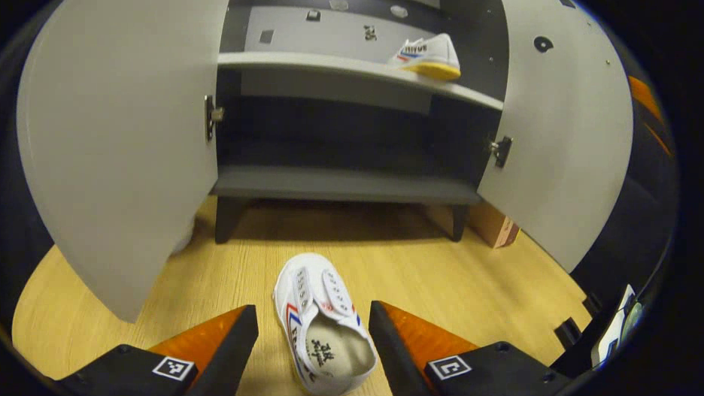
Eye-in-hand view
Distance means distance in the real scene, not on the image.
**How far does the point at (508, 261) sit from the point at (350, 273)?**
14.7 inches

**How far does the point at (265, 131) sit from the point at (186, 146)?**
14.2 inches

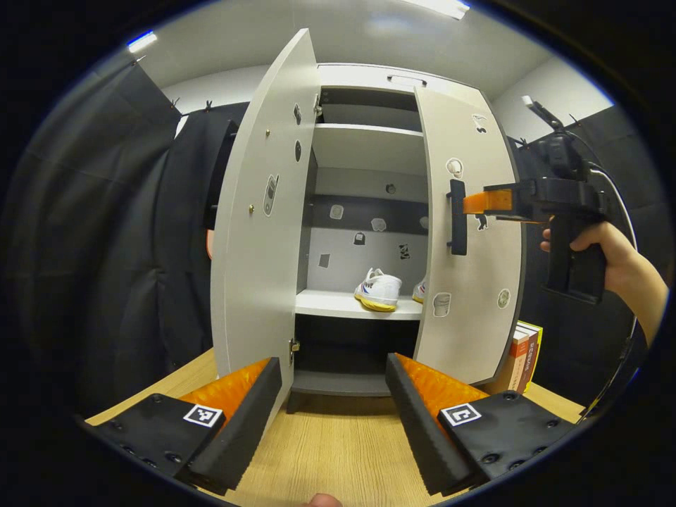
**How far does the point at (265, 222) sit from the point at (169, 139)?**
40.7 inches

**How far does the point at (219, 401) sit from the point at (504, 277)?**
19.0 inches

